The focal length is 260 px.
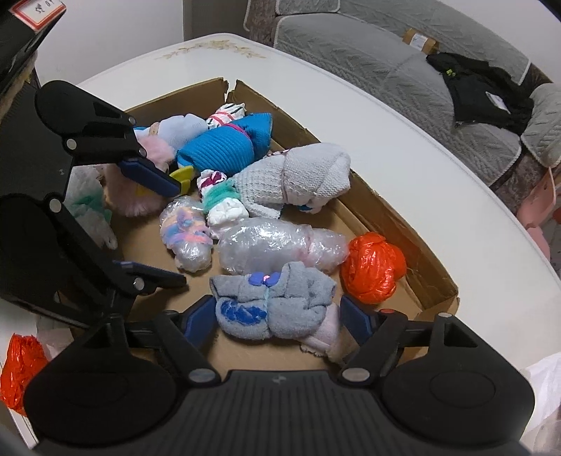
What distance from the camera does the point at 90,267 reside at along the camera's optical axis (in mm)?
98

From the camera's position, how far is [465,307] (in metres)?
0.199

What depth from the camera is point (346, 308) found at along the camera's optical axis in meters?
0.118

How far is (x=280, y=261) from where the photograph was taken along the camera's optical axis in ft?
0.519

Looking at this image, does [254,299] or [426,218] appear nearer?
[254,299]

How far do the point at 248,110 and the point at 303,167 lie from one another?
0.132m

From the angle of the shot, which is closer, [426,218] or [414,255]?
[414,255]

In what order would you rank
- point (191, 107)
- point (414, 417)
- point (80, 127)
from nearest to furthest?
point (414, 417) → point (80, 127) → point (191, 107)

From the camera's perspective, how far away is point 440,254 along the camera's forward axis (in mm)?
227

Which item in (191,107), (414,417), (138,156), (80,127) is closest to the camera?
(414,417)

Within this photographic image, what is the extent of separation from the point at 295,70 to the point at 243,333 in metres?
0.448

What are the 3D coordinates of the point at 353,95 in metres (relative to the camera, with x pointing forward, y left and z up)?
(0.371, -0.116, 0.233)

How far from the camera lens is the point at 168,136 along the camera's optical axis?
192 millimetres

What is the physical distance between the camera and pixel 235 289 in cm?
13.7

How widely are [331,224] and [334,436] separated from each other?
18.9 centimetres

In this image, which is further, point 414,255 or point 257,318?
point 414,255

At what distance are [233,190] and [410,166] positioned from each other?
225mm

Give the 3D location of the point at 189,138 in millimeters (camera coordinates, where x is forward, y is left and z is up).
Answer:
(202, 79, 85)

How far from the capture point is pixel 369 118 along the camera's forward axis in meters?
0.336

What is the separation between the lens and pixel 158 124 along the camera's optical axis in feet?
0.633

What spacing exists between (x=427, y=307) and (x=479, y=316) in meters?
0.078

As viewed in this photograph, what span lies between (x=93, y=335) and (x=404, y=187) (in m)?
0.298

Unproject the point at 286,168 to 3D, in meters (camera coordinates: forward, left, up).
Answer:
(0.181, -0.003, 0.049)
